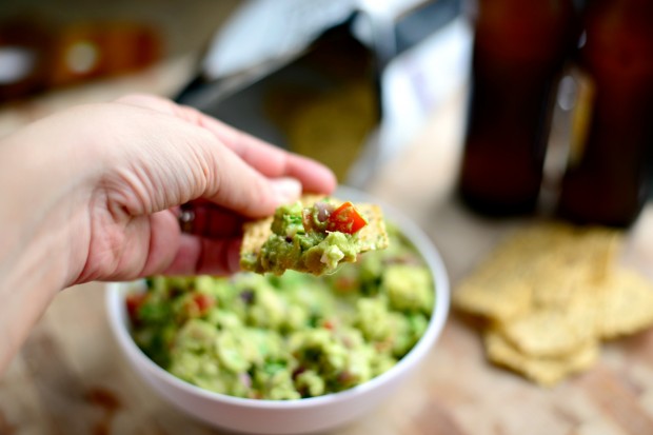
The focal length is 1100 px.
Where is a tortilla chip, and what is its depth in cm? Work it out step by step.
Pixel: (540, 363)
Endpoints: (488, 354), (593, 364)
Size in pixels = √((593 − 488)² + (364 − 354)²) = 105 px
Physical size ≈ 4.8 cm
Distance = focal length × physical size / size in pixels = 1100 × 4.8 / 105 = 50.3 cm
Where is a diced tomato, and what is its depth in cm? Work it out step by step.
Pixel: (345, 219)
Endpoints: (329, 220), (364, 219)
Size in pixels = √((364 − 329)² + (220 − 219)²) = 35 px
Physical size ≈ 1.3 cm
Distance = focal length × physical size / size in pixels = 1100 × 1.3 / 35 = 40.9 cm
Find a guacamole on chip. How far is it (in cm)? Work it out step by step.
Pixel: (312, 236)
Endpoints: (241, 250), (383, 222)
Size in pixels = √((383 − 241)² + (250 − 222)²) = 145 px
Physical size ≈ 5.2 cm
Distance = focal length × physical size / size in pixels = 1100 × 5.2 / 145 = 39.4 cm
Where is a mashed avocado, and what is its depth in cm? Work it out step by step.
Pixel: (288, 324)
Endpoints: (136, 341), (431, 308)
Size in pixels = √((431 − 136)² + (341 − 308)²) = 297 px
Physical size ≈ 12.5 cm
Distance = focal length × physical size / size in pixels = 1100 × 12.5 / 297 = 46.3 cm
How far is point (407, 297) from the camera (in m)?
0.469
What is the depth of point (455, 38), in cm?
62.0
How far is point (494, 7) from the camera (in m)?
0.508
